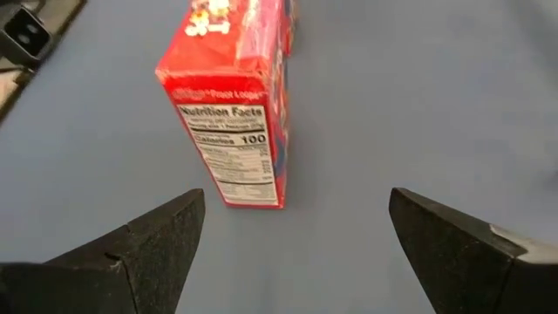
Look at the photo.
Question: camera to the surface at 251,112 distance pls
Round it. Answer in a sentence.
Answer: The range from the camera to the surface at 251,112 is 5in.

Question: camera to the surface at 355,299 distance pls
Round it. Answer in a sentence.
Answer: The range from the camera to the surface at 355,299 is 7in.

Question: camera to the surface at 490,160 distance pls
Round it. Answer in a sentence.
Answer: The range from the camera to the surface at 490,160 is 8in.

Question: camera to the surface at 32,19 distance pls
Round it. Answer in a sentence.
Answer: The range from the camera to the surface at 32,19 is 12in.

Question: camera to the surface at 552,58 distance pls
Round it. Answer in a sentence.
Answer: The range from the camera to the surface at 552,58 is 10in.

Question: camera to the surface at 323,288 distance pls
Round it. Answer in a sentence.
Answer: The range from the camera to the surface at 323,288 is 7in.

